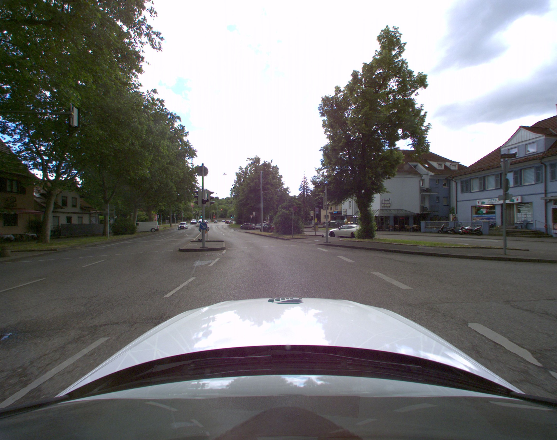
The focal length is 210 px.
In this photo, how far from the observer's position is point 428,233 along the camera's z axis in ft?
83.6

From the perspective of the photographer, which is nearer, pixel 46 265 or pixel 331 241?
pixel 46 265

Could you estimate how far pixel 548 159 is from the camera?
18815 mm

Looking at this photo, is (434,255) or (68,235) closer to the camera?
(434,255)

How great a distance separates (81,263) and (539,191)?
34.2 meters

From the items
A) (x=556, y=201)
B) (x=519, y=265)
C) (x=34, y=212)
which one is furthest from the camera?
(x=34, y=212)

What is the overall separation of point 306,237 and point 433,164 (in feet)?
98.2

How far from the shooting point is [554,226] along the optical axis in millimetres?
18449

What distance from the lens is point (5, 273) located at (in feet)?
23.0

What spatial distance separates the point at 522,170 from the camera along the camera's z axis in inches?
818

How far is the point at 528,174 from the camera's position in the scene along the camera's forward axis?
20.4 metres

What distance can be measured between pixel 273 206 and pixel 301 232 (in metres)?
34.6

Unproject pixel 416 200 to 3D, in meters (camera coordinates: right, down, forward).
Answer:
(20.36, -2.68, 31.70)

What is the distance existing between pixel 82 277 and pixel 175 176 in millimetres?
20979

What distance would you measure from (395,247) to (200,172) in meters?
11.3

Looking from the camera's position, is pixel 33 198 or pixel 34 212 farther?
pixel 33 198

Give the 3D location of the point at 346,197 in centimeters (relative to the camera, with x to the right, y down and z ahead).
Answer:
(502, -161, 1632)

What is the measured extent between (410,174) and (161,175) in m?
34.5

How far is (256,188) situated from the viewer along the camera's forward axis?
5447 cm

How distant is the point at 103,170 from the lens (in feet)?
69.0

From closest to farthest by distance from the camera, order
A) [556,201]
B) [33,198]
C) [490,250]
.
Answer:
[490,250]
[556,201]
[33,198]

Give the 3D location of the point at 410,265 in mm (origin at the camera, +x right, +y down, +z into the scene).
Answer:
(4482, 1592, 7266)

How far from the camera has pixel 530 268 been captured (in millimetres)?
6688
